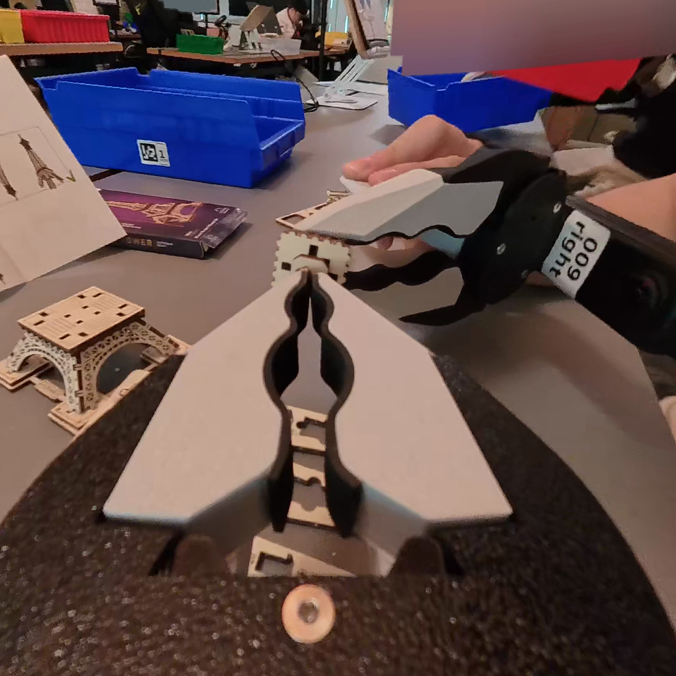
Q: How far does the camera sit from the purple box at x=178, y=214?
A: The purple box at x=178, y=214 is at a depth of 39.8 cm.
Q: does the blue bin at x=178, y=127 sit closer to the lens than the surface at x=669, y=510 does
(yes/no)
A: No.
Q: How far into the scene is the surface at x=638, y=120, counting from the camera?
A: The surface at x=638, y=120 is at a depth of 84.9 cm.
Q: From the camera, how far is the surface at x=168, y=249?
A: Judging by eye, the surface at x=168, y=249 is 36.7 cm from the camera.
